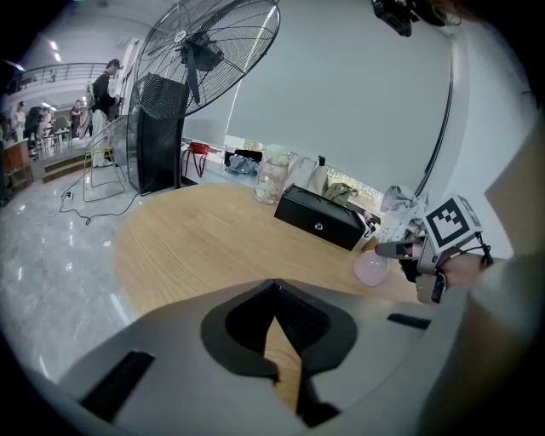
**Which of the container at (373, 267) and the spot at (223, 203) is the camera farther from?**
spot at (223, 203)

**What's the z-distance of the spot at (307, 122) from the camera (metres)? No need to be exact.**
0.81

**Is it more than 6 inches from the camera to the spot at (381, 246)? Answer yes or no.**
Yes

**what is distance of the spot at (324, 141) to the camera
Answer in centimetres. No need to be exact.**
83

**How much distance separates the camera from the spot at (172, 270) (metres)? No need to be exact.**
0.15

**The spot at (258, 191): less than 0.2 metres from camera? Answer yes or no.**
No

